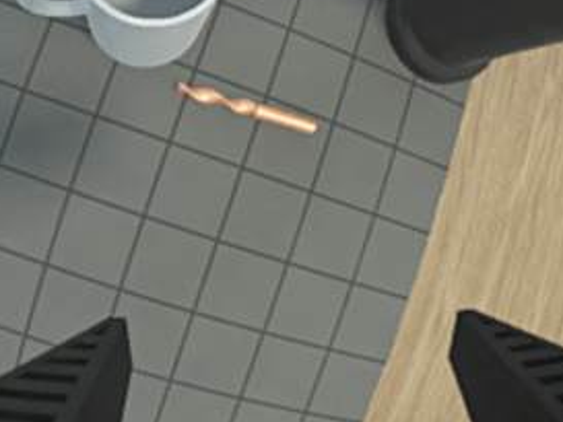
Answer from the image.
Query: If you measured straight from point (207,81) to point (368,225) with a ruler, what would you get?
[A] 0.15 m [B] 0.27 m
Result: A
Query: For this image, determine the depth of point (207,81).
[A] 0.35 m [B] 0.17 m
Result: A
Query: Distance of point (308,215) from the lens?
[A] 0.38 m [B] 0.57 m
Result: A
